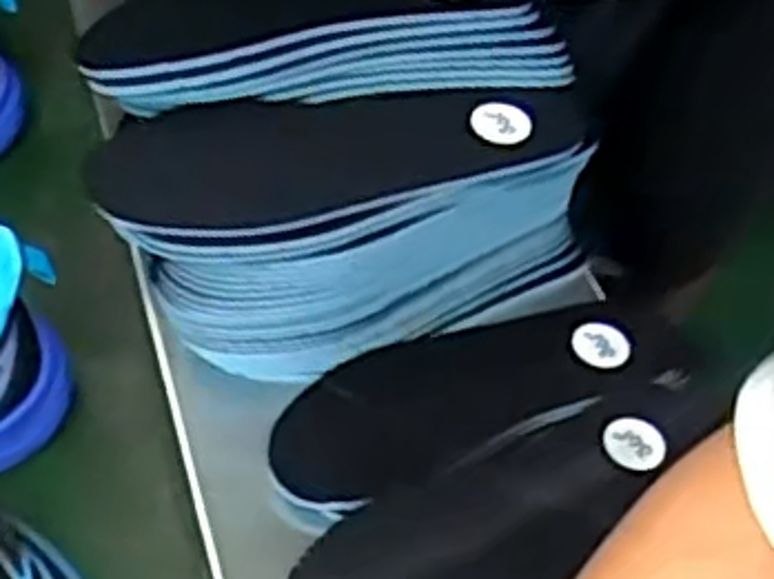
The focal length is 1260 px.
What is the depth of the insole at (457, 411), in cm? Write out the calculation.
Endpoints: (274, 478), (662, 316)
Physical span ≈ 20.4 cm
Span in pixels = sqrt((662 - 274)^2 + (478 - 316)^2) = 420 px
Depth = focal length * physical span / span in pixels = 1260 * 20.4 / 420 = 61.2 cm
